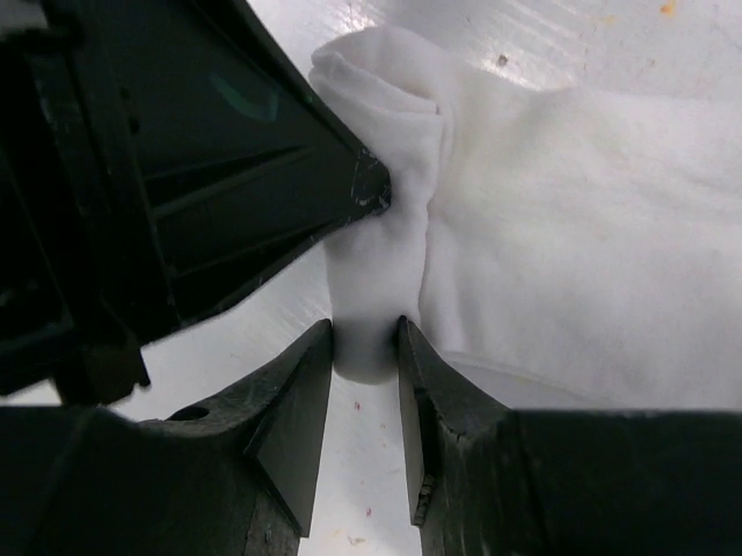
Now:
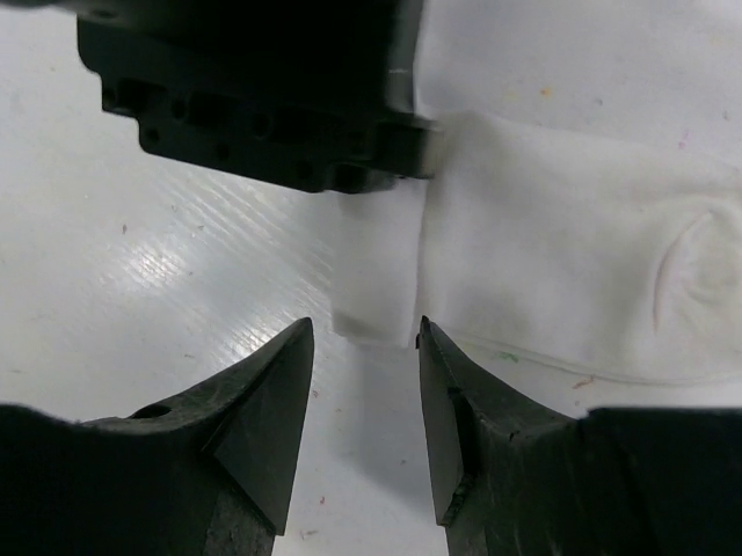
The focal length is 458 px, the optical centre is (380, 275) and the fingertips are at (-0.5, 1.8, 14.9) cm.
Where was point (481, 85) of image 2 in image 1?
[563, 11]
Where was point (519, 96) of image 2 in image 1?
[623, 21]
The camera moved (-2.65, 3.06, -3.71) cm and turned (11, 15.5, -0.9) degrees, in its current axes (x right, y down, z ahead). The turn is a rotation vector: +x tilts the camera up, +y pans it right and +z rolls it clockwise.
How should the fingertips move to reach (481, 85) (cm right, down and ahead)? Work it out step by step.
Same point in image 1: (563, 11)
Lens distortion: small
Corrected for the turn = (563, 11) rotated by (-11, -15.5, 0.9) degrees = (424, 132)
Parallax in x = 424 - 481 = -57 px
Pixels from centre = 424 - 380 = 44 px
Depth = (focal length · move right - pixels from centre · move ahead) / parallax = (458 · (-2.65) - 44 · (-3.71)) / (-57) = (-1213.7 - (-163.24)) / (-57) = -1050.46 / (-57) = 18.4 cm
Right of the camera = (x - centre x) · depth / focal length = (481 - 380) · 18.4 / 458 = 4.1 cm
Down from the camera = (y - centre y) · depth / focal length = (85 - 275) · 18.4 / 458 = -7.6 cm
Offset = (right, down, depth) - fingertips = (4.1, -7.6, 18.4) - (-0.5, 1.8, 14.9) = (4.6, -9.4, 3.5) cm
Between the fingers? no
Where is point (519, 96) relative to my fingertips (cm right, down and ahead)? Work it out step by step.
Same point in image 1: (623, 21)
Lens distortion: small
Corrected for the turn = (623, 21) rotated by (-11, -15.5, 0.9) degrees = (472, 146)
Parallax in y = 146 - 96 = 50 px
Pixels from centre = 146 - 275 = -129 px
Depth = (focal length · move down - pixels from centre · move ahead) / parallax = (458 · 3.06 - (-129) · (-3.71)) / 50 = (1401.48 - 478.59) / 50 = 922.89 / 50 = 18.5 cm
Right of the camera ≈ 5.7 cm
Down from the camera ≈ -7.3 cm
Offset = (right, down, depth) - fingertips = (5.7, -7.3, 18.5) - (-0.5, 1.8, 14.9) = (6.2, -9.1, 3.6) cm
Between the fingers? no
